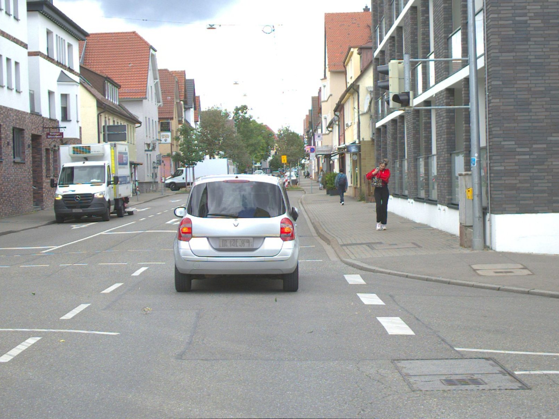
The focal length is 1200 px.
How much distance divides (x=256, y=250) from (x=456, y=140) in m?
13.3

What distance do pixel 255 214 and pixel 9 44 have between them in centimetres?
3358

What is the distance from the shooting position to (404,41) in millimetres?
42237

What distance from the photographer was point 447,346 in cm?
1056

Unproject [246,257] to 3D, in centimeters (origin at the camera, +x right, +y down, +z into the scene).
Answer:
(-41, 59, 1494)

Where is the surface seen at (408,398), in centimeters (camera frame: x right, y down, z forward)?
(88, 128, 819)

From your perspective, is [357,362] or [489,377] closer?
[489,377]

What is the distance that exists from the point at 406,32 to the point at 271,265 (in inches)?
1069

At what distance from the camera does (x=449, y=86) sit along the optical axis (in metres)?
28.5

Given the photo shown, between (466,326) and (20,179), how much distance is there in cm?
3745

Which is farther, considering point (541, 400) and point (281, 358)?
point (281, 358)

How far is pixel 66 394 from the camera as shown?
8383mm

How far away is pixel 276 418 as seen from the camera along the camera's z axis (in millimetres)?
7497

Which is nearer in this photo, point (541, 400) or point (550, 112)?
point (541, 400)

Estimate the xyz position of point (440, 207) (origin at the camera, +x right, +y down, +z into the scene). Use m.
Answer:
(4.17, -0.05, 31.03)

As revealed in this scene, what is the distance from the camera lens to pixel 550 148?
20.9 metres

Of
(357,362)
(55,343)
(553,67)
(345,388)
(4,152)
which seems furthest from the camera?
(4,152)

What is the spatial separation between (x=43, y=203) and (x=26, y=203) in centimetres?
360

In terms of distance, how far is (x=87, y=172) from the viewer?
152 feet

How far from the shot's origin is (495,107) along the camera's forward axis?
24479mm

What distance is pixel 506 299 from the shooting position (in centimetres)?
1561

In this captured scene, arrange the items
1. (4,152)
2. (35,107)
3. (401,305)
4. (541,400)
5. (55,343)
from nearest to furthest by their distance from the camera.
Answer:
(541,400), (55,343), (401,305), (4,152), (35,107)

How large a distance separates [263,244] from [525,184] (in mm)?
7519
